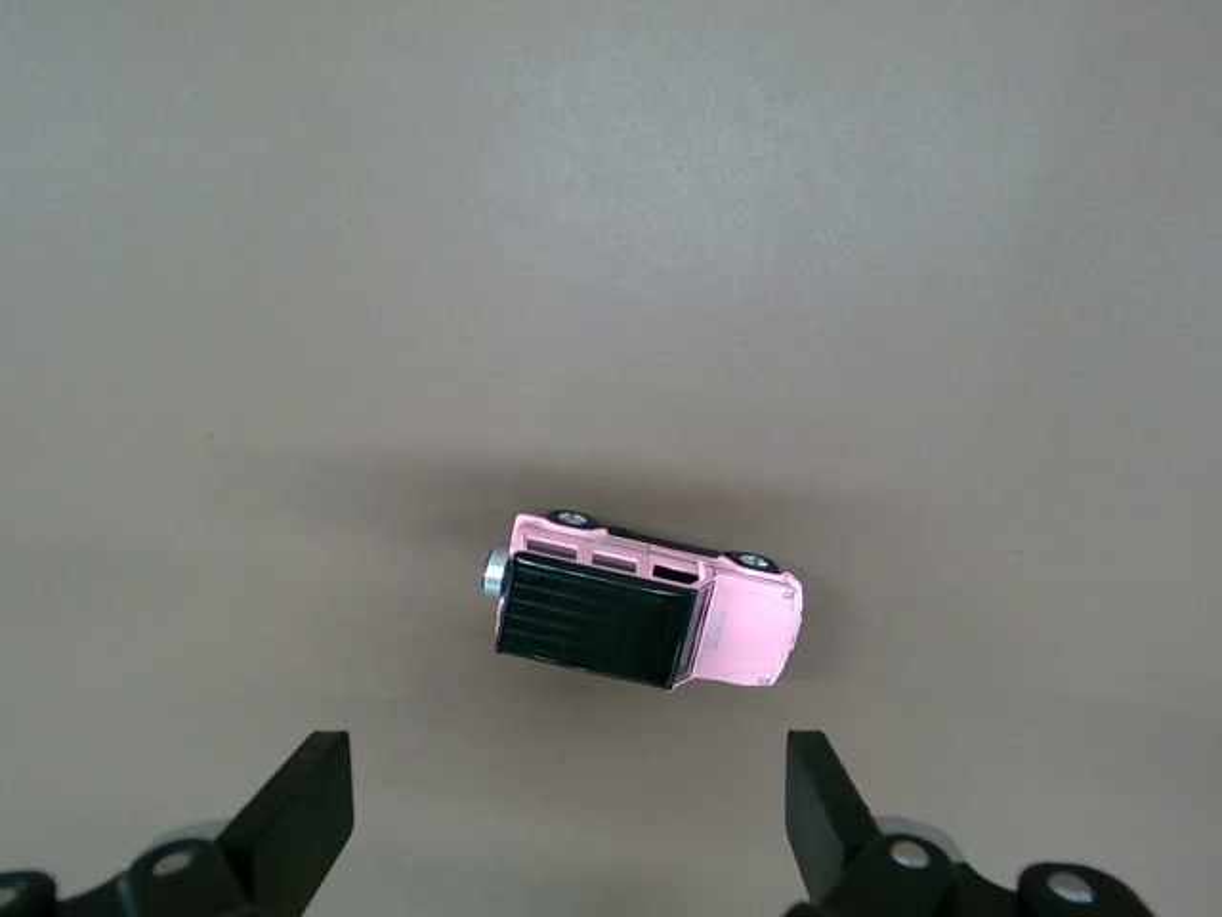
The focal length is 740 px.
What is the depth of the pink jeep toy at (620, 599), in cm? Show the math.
Actual size: about 12.8 cm
Edges: (484, 569), (796, 639)
Size in the image = sqrt((796 - 484)^2 + (639 - 569)^2) = 320 px
Distance from the camera = focal length * actual size / size in the image = 740 * 12.8 / 320 = 29.6 cm
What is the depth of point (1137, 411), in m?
0.303
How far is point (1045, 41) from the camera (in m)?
0.275
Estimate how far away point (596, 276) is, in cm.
30.0
